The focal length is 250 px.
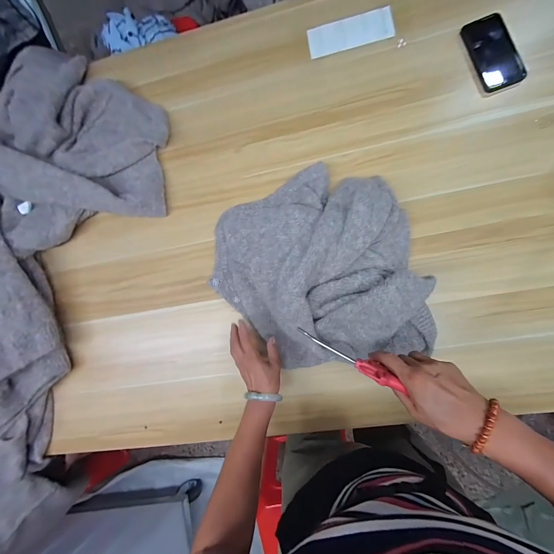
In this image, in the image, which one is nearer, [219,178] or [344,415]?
[344,415]

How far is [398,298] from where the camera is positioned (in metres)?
0.409

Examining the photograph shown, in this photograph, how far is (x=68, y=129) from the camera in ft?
2.113

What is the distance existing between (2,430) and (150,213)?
0.574 metres

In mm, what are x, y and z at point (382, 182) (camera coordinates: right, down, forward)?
(219, -195, 525)

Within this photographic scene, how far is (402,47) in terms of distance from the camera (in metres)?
0.557

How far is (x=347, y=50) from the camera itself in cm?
58.8

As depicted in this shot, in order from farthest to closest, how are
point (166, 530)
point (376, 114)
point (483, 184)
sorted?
1. point (166, 530)
2. point (376, 114)
3. point (483, 184)

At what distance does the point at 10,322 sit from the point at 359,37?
1.000m

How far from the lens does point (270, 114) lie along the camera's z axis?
636 mm

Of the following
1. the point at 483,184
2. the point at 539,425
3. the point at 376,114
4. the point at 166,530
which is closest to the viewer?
the point at 483,184

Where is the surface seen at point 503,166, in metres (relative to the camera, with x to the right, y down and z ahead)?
(0.454, -0.221, 0.508)

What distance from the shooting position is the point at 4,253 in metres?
0.582

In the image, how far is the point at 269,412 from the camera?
433mm

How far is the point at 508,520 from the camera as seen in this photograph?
1001mm

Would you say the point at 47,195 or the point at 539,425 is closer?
the point at 47,195

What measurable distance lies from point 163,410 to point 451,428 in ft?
1.877

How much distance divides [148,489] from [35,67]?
63.48 inches

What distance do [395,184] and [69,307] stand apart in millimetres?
849

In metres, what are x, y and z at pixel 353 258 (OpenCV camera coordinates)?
(0.135, -0.033, 0.448)

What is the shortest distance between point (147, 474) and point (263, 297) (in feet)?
3.978

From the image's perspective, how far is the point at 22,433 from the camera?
0.566 metres

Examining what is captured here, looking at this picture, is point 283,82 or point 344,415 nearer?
point 344,415
